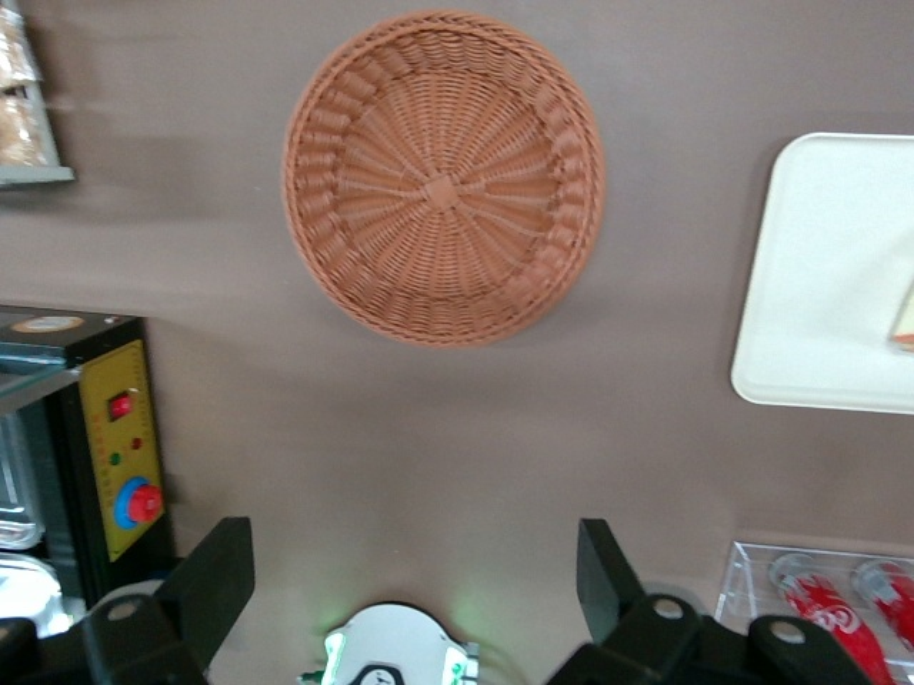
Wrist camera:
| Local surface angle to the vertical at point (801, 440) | 90° |
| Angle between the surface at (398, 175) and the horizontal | 2° |
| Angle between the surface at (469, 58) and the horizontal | 59° |
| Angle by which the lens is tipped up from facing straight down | 19° |
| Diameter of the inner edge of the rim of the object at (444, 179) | 27.4 cm |
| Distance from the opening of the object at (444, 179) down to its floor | 4.7 cm |
